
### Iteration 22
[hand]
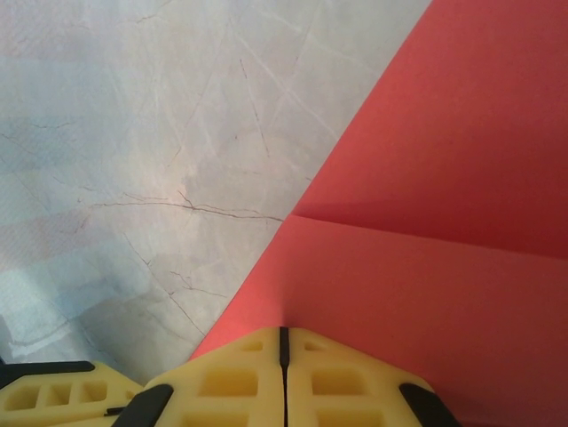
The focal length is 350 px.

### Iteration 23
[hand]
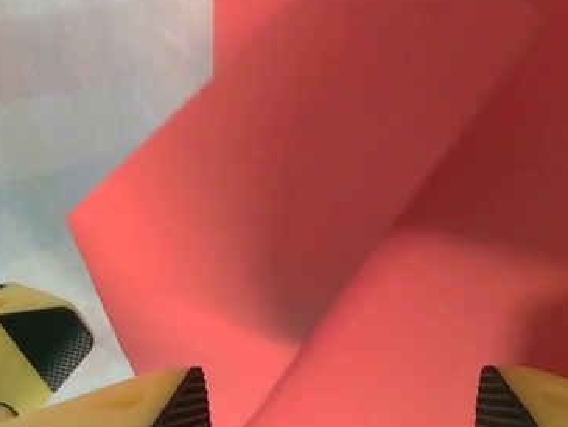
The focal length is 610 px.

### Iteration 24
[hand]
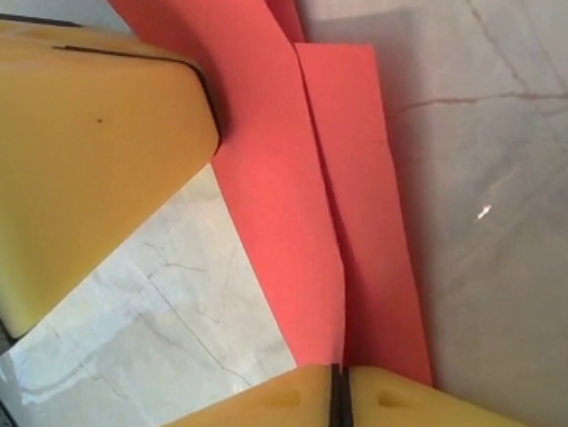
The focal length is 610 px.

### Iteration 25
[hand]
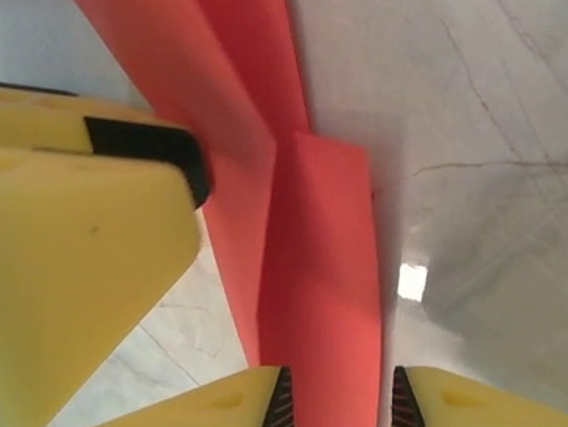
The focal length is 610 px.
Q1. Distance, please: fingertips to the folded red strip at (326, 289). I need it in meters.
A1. 0.023

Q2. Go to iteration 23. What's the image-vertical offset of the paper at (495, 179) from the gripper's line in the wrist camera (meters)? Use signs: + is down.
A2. -0.032

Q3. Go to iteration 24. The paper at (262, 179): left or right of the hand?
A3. left

